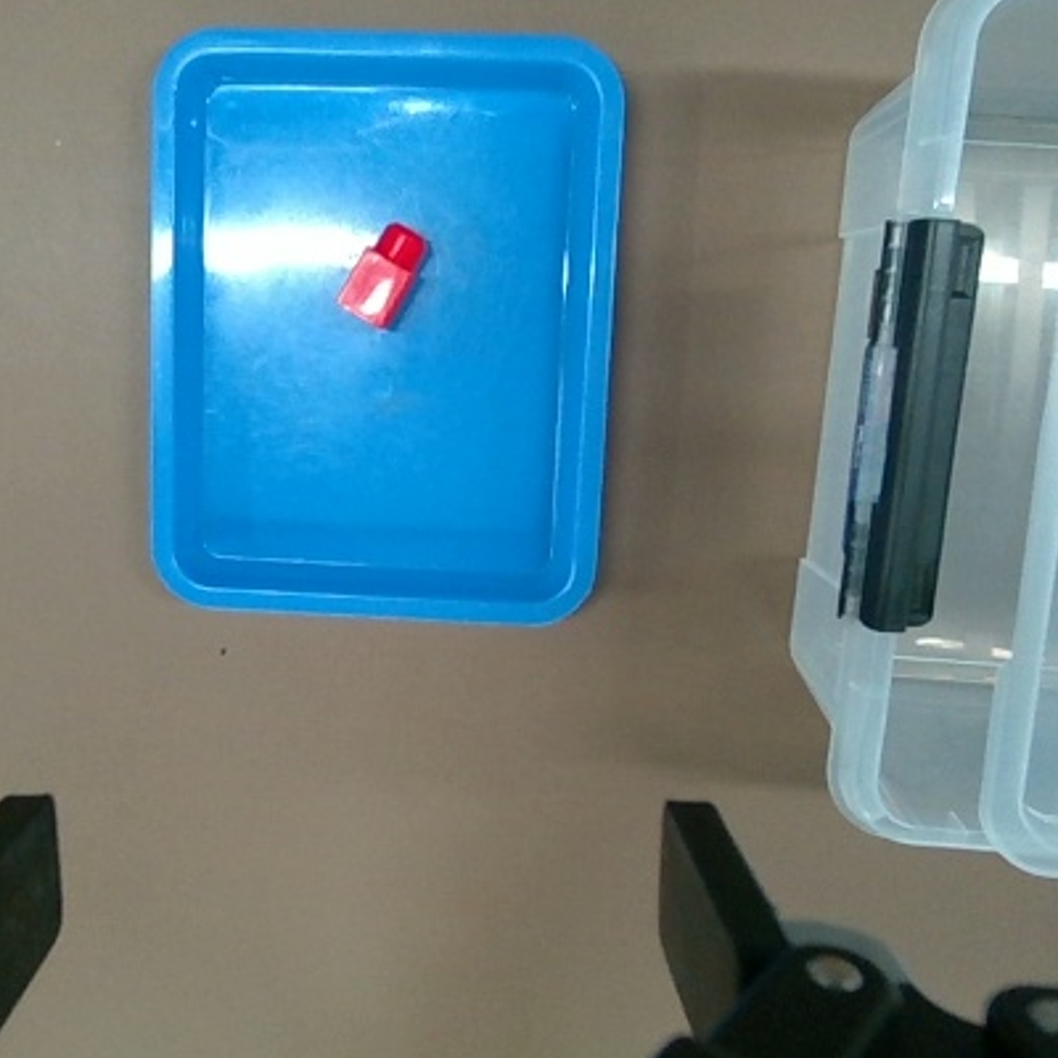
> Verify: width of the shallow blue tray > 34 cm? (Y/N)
N
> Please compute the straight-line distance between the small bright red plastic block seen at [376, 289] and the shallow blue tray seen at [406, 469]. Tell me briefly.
roughly 11 cm
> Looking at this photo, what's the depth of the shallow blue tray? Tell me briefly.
Looks like 63 cm.
